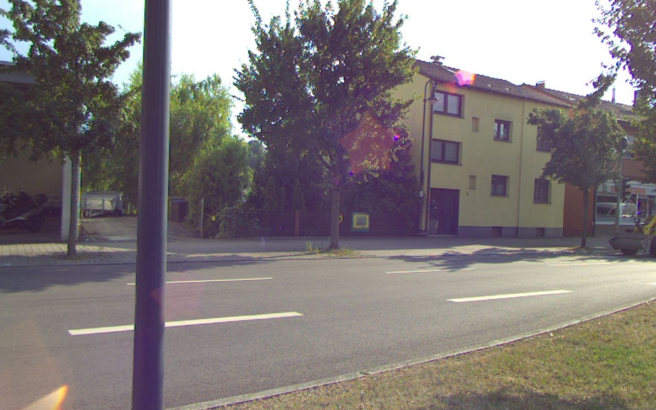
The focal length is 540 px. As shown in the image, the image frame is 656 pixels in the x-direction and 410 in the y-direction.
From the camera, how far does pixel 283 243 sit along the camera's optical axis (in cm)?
1785

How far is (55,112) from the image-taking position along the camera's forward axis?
1368 cm

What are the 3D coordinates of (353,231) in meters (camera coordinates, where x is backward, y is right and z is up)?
(-23.24, 1.09, -1.10)

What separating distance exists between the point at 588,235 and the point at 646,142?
1013 inches

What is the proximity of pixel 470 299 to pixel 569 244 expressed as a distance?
16970mm

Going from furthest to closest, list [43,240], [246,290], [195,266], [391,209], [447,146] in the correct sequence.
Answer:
1. [447,146]
2. [391,209]
3. [43,240]
4. [195,266]
5. [246,290]

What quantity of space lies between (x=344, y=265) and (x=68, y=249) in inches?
275

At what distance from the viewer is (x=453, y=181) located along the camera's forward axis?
86.3ft

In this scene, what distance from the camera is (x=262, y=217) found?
21.2 m

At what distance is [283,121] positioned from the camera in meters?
18.4

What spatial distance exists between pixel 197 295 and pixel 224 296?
43cm

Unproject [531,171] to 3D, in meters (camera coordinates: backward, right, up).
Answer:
(-29.54, 10.92, 1.74)

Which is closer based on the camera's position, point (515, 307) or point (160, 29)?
point (160, 29)

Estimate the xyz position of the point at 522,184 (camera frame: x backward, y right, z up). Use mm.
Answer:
(-29204, 10359, 1073)

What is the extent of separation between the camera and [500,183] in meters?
28.7

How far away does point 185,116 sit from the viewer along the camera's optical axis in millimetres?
26277

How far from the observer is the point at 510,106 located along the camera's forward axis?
93.4ft

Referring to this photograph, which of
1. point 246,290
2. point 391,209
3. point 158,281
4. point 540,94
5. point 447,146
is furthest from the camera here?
point 540,94

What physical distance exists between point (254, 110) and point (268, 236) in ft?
18.6

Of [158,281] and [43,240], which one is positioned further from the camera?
[43,240]

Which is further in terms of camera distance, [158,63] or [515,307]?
[515,307]

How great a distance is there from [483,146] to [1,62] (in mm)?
21223

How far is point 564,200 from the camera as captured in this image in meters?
34.3
